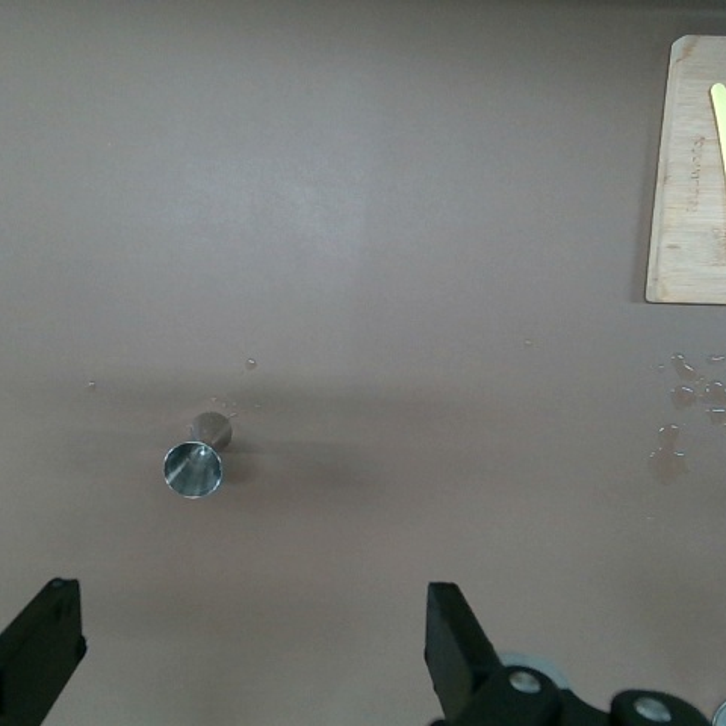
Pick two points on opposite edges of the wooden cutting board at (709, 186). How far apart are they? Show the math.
Physical size ~ 23.5 cm
Opposite edges: (709, 37), (709, 303)
Apparent size = 303 - 37 = 266 px
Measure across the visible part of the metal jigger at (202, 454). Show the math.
Physical size ~ 3.9 cm
Opposite edges: (173, 448), (220, 459)
Apparent size = sqrt((220 - 173)**2 + (459 - 448)**2) = 48 px
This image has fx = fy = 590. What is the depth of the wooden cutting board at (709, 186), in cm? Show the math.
Distance from the camera = focal length * physical size / apparent size = 590 * 23.5 / 266 = 52.1 cm
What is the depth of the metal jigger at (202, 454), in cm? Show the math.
Distance from the camera = focal length * physical size / apparent size = 590 * 3.9 / 48 = 47.9 cm
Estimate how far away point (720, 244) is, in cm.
54.2
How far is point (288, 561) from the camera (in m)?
0.61
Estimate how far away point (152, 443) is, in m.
0.58
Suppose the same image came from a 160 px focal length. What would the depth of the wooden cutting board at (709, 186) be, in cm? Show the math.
Distance from the camera = focal length * physical size / apparent size = 160 * 23.5 / 266 = 14.1 cm
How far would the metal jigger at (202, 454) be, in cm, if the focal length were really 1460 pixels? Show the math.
Distance from the camera = focal length * physical size / apparent size = 1460 * 3.9 / 48 = 118.6 cm
